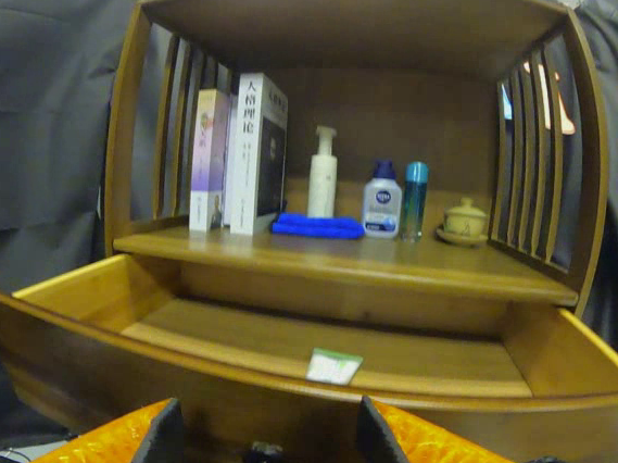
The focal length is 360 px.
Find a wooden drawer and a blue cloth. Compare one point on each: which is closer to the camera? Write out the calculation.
Wooden drawer: at (137, 307), depth ≈ 44.0 cm
Blue cloth: at (292, 225), depth ≈ 53.1 cm
Depths: 44.0 < 53.1
Closer to the camera: wooden drawer
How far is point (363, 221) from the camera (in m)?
0.563
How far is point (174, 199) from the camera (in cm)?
53.8
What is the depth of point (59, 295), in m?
0.304
